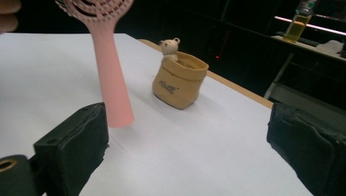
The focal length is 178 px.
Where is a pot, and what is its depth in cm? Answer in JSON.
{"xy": [179, 80], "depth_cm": 27.9}
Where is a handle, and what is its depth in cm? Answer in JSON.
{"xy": [111, 86], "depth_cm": 18.4}
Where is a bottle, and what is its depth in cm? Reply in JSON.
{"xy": [297, 25], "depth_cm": 103.1}
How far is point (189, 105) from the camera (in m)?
0.324
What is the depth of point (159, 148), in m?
0.222
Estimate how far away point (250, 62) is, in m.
1.630
